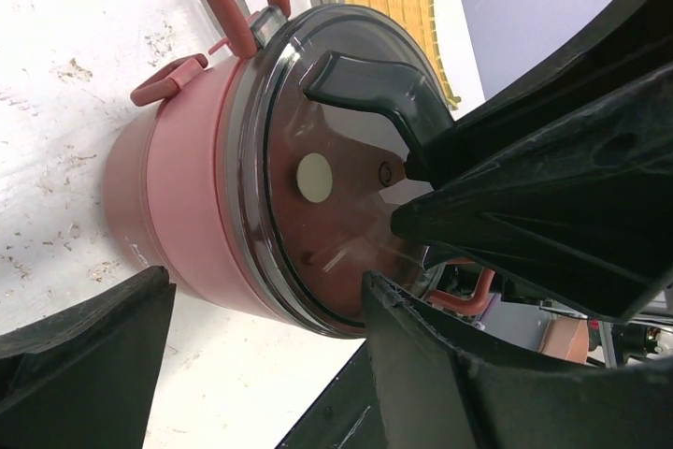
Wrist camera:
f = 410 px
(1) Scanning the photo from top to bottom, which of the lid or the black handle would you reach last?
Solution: the lid
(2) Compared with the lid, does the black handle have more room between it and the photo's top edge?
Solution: no
